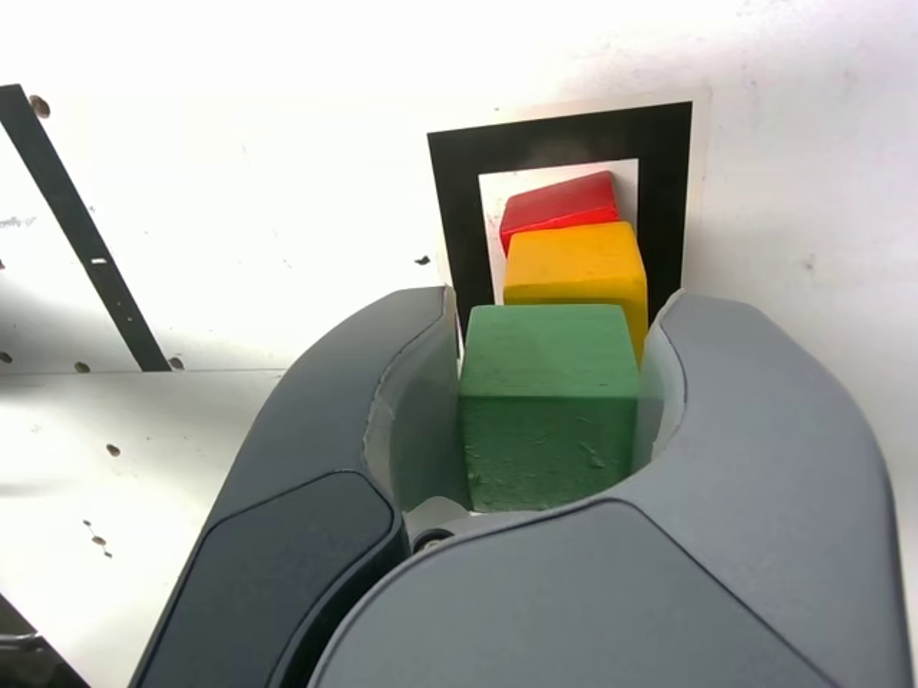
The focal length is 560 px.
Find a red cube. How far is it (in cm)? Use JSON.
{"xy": [557, 204], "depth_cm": 20.0}
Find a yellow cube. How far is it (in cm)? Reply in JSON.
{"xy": [575, 267], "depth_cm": 16.5}
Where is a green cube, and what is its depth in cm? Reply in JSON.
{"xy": [548, 407], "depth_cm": 11.5}
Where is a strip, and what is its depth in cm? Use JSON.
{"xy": [79, 237], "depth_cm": 27.3}
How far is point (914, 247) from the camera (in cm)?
21.0
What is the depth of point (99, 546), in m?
0.43
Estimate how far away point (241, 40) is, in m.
0.21
